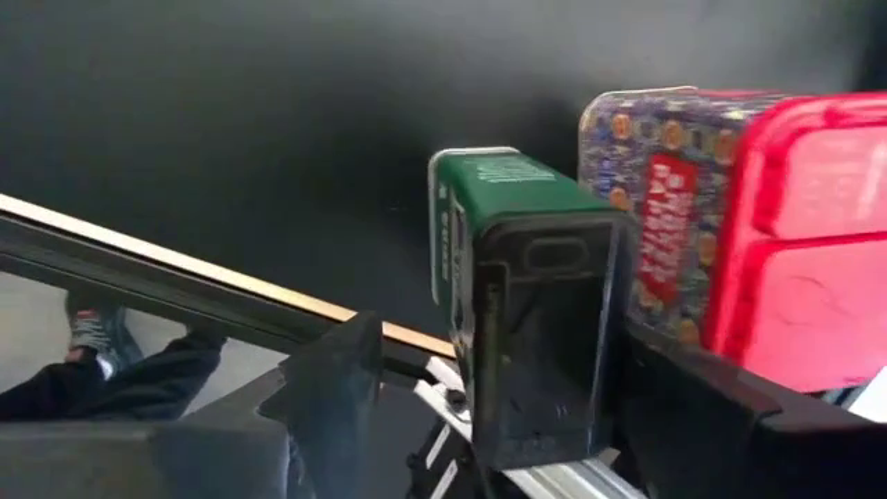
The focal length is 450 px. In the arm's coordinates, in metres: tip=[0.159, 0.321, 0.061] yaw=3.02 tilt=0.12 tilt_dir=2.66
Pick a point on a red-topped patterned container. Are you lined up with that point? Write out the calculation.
Red-topped patterned container: pixel (776, 236)
Spot straight below the gripper: (492, 328)
Error right in the image ≈ 0.057 m
Error up in the image ≈ 0.026 m
Image right, in the arm's axes = (cos(yaw), sin(yaw)) = (cos(3.02), sin(3.02)) = (-0.993, 0.121)
Image up, in the arm's axes = (-sin(yaw), cos(yaw)) = (-0.121, -0.993)
Move = error right × image right + error up × image up = 0.057 × (-0.993, 0.121) + 0.026 × (-0.121, -0.993) = (-0.060, -0.019) m
New position = tip + move = (0.159, 0.321) + (-0.060, -0.019) = (0.099, 0.302) m
Length of the move = √((-0.060)² + (-0.019)²) = 0.063 m
Lined up (within 0.02 m)? 0.063 ≥ 0.02, so no
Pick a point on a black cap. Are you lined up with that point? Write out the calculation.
Black cap: pixel (534, 305)
Spot straight below the gripper: (492, 328)
Error right in the image ≈ 0.004 m
Error up in the image ≈ 0.016 m
Image right, in the arm's axes = (cos(yaw), sin(yaw)) = (cos(3.02), sin(3.02)) = (-0.993, 0.121)
Image up, in the arm's axes = (-sin(yaw), cos(yaw)) = (-0.121, -0.993)
Move = error right × image right + error up × image up = 0.004 × (-0.993, 0.121) + 0.016 × (-0.121, -0.993) = (-0.006, -0.015) m
New position = tip + move = (0.159, 0.321) + (-0.006, -0.015) = (0.153, 0.306) m
Length of the move = √((-0.006)² + (-0.015)²) = 0.016 m
Lined up (within 0.02 m)? 0.016 < 0.02, so yes
